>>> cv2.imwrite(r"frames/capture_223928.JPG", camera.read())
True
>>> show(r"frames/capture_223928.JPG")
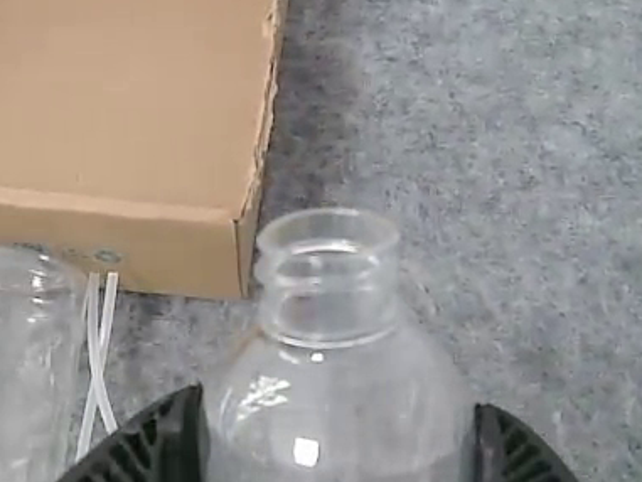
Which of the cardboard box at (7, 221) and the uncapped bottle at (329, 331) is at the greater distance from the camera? the cardboard box
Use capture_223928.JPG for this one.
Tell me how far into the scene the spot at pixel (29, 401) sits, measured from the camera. around 0.230 m
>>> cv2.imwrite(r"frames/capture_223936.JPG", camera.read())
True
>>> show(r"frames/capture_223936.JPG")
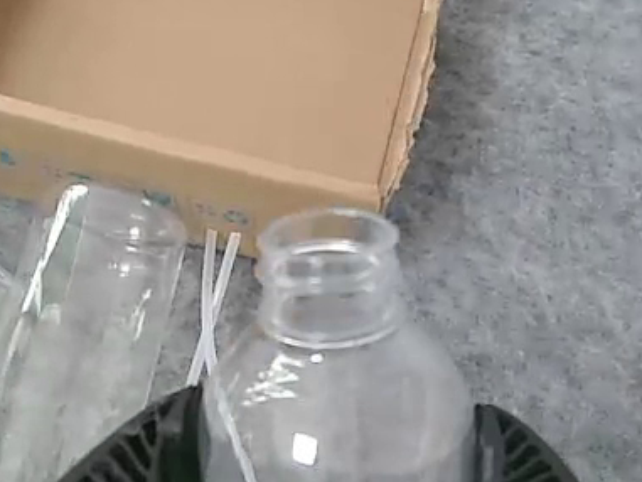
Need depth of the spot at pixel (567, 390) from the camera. around 0.228 m
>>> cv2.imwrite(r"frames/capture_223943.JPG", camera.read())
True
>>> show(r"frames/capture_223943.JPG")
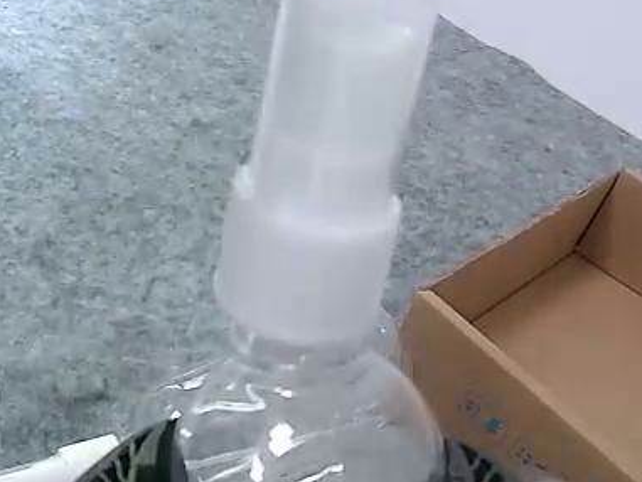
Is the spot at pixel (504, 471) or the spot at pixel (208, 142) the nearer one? the spot at pixel (504, 471)
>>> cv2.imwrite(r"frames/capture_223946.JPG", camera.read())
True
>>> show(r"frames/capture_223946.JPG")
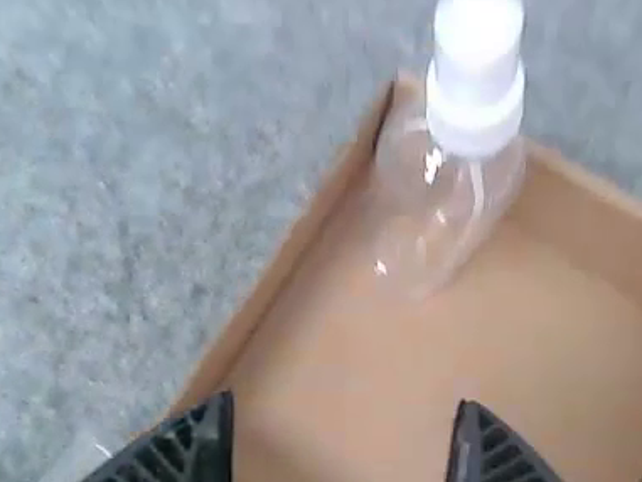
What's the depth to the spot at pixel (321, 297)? around 0.282 m
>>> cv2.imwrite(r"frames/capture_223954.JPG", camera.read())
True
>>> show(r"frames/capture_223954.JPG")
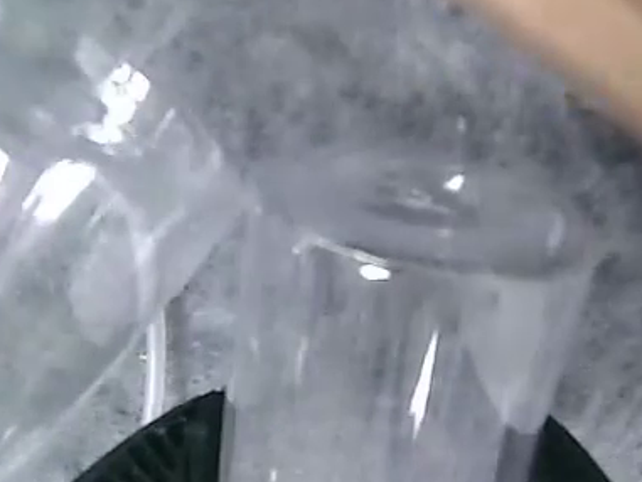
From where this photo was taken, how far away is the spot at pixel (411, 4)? around 0.107 m
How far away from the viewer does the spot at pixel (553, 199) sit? around 0.115 m
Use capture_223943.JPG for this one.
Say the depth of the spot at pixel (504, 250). around 0.303 m
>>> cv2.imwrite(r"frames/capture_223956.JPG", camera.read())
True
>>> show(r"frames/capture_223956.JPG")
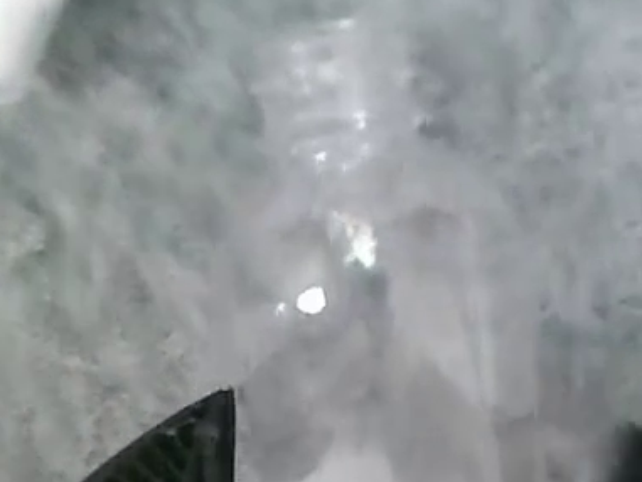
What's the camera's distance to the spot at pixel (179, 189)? around 0.129 m
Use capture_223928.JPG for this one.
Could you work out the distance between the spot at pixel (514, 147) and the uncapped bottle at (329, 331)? around 0.174 m
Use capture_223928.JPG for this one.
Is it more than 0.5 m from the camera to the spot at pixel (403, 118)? no
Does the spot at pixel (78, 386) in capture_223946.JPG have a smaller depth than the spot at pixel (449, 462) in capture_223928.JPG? no
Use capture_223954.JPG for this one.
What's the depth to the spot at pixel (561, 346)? around 0.120 m
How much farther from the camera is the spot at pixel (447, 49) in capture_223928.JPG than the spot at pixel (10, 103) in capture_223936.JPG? 0.097 m
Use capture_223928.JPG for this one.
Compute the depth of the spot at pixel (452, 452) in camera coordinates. around 0.122 m
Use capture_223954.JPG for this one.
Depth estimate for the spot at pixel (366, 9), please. around 0.107 m
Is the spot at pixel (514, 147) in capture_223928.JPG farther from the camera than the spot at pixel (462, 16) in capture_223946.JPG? yes
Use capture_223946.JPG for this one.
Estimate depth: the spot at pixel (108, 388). around 0.273 m
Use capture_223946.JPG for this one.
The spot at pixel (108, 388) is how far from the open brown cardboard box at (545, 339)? around 0.162 m
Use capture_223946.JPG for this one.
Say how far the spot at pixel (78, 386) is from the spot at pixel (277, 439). around 0.075 m
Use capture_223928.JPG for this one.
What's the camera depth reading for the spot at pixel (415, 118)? around 0.285 m
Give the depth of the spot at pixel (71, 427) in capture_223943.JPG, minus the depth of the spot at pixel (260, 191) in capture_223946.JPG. -0.052 m
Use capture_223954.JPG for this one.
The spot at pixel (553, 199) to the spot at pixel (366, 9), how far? around 0.039 m
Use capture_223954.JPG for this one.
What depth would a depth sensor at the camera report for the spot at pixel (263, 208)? around 0.116 m
